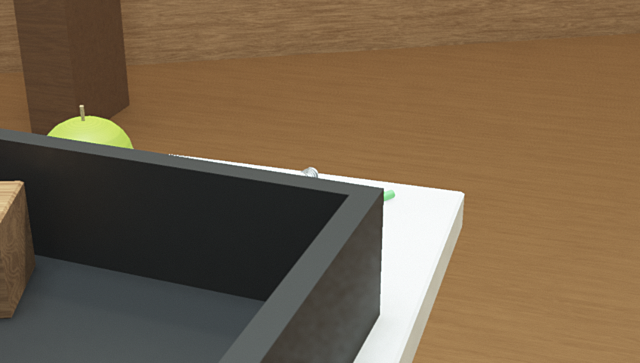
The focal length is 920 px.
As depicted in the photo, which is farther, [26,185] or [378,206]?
[26,185]

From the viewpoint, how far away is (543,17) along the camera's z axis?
4.190m

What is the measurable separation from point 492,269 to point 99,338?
1959 millimetres

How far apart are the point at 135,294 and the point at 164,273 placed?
0.067 ft

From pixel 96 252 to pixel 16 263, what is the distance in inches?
1.94

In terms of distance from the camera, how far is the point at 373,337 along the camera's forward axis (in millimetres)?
474

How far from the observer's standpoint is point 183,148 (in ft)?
10.031

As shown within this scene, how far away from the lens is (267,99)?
137.53 inches

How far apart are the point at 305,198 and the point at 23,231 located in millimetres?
163

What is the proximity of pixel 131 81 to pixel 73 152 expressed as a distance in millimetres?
3262

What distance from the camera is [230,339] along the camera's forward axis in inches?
18.40

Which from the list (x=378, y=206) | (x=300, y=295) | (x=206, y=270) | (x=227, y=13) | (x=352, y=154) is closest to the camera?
(x=300, y=295)

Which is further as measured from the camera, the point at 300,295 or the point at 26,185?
the point at 26,185

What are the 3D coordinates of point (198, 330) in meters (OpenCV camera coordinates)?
(-0.062, 0.077, 0.474)

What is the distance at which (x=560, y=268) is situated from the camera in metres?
2.350

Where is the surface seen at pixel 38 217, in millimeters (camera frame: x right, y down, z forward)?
(-163, 21, 533)

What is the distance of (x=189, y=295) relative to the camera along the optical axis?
50.5cm

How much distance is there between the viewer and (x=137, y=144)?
3.087 m

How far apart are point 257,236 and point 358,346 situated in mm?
78

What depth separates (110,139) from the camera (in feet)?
1.937

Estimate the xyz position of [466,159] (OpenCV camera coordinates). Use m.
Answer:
(0.472, -0.072, 2.980)

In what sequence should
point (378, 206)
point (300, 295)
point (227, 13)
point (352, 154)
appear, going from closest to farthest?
1. point (300, 295)
2. point (378, 206)
3. point (352, 154)
4. point (227, 13)
